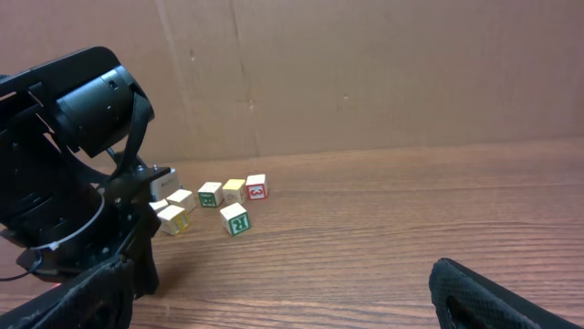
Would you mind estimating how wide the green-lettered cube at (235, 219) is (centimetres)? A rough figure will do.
3 cm
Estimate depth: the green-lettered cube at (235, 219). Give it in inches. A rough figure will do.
16 in
